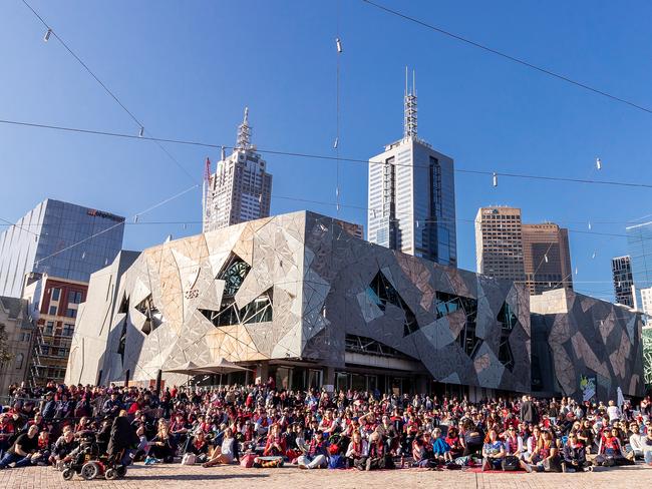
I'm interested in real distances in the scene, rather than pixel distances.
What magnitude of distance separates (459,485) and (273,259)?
25.9 m

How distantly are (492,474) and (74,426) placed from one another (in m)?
11.9

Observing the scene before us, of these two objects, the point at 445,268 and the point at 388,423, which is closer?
the point at 388,423

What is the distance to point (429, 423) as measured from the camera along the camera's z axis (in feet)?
71.5

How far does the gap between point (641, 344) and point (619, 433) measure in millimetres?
55595

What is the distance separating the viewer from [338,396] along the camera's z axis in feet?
99.2

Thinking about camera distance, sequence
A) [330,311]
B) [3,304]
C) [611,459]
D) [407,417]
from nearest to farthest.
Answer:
1. [611,459]
2. [407,417]
3. [330,311]
4. [3,304]

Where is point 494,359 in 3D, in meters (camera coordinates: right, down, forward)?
(12.83, 8.77, 46.75)

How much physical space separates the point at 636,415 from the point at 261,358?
65.1 ft

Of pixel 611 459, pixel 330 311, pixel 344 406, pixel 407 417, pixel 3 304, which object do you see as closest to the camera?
pixel 611 459

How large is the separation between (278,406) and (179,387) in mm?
15704

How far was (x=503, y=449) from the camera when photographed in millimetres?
16750

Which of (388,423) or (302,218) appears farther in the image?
(302,218)

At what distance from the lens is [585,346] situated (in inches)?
2176

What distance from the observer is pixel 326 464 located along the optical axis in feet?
54.3

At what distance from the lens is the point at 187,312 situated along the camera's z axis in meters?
40.9

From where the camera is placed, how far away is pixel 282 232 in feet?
124

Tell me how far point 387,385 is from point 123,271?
24497 millimetres

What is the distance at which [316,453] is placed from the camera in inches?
679

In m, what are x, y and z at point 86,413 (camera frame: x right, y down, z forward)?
(-8.12, 5.73, 20.77)

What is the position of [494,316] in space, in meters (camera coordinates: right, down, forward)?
(13.08, 5.58, 47.66)

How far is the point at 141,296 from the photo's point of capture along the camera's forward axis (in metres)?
45.5
